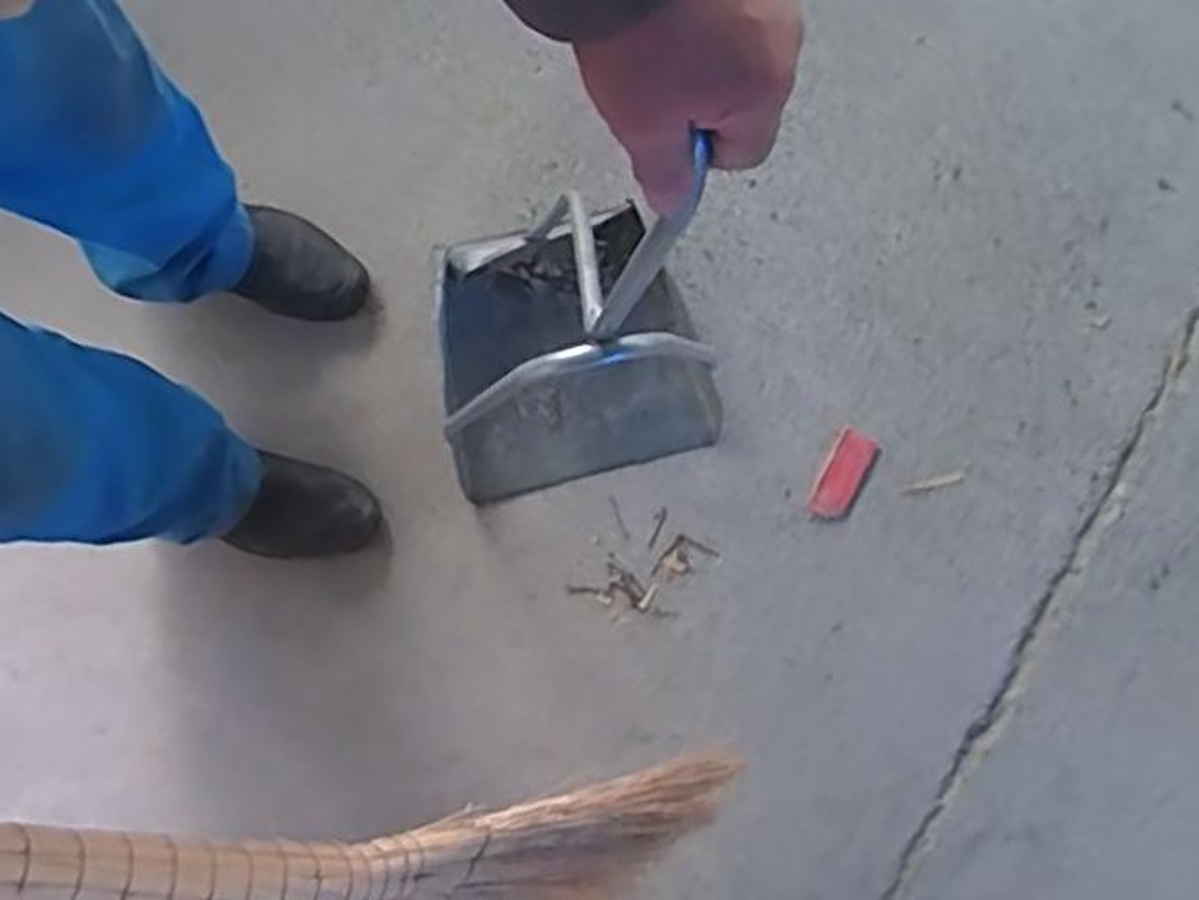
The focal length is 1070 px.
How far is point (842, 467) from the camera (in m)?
1.165
